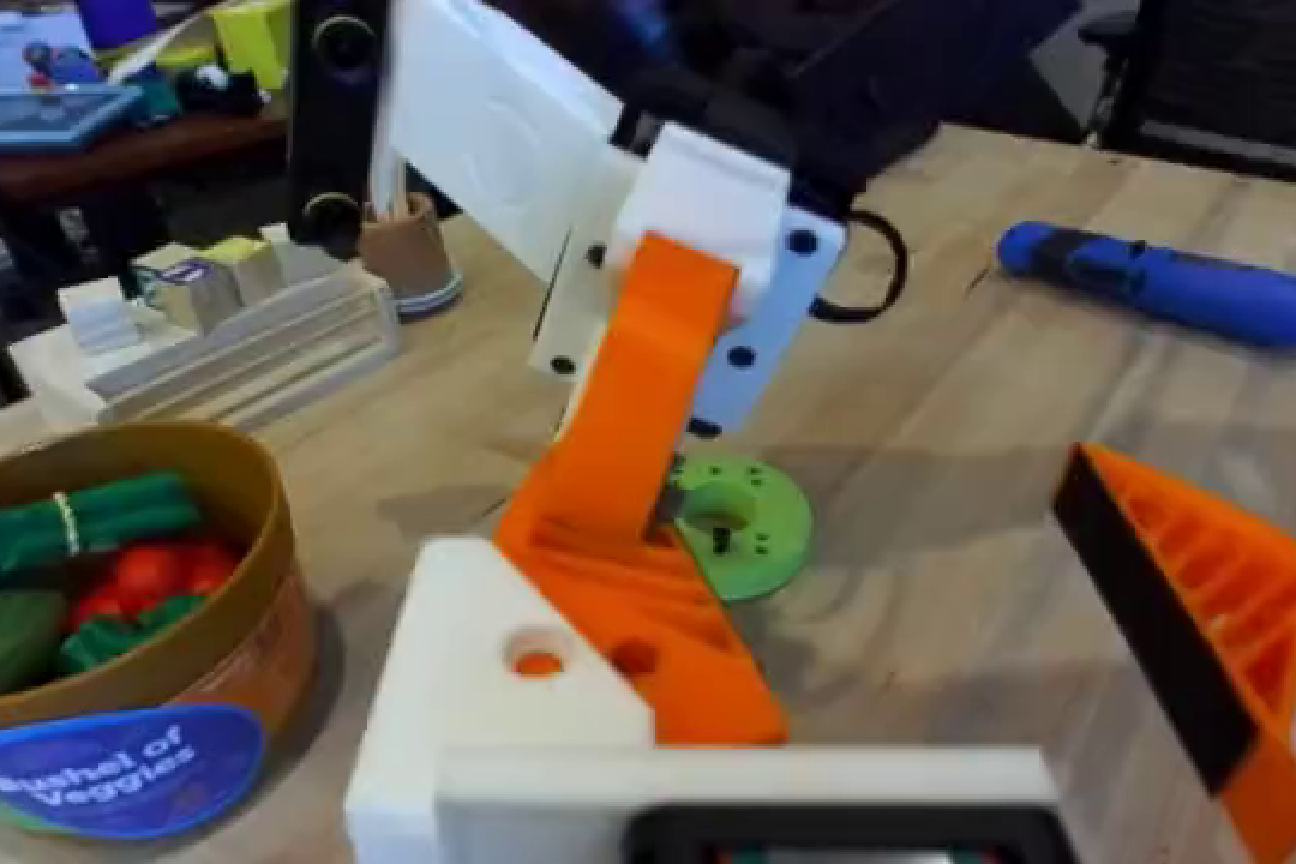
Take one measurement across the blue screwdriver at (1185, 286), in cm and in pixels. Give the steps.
Physical span ≈ 4.4 cm
Endpoints: (1176, 323), (1193, 255)
Span in pixels = √((1193 − 1176)² + (323 − 255)²) = 70 px
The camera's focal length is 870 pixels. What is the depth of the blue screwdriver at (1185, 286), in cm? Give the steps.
Distance from the camera = focal length × physical span / span in pixels = 870 × 4.4 / 70 = 54.7 cm
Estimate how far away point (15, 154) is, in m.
1.26
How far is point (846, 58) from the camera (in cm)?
24.2
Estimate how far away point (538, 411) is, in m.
0.52
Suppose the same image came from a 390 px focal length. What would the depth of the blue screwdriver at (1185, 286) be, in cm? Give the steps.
Distance from the camera = focal length × physical span / span in pixels = 390 × 4.4 / 70 = 24.5 cm
